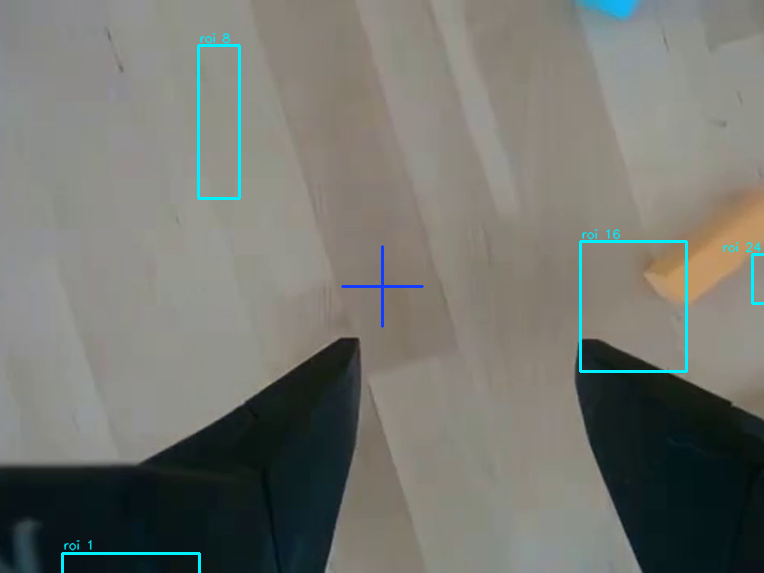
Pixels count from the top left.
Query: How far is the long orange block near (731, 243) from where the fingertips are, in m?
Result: 0.149
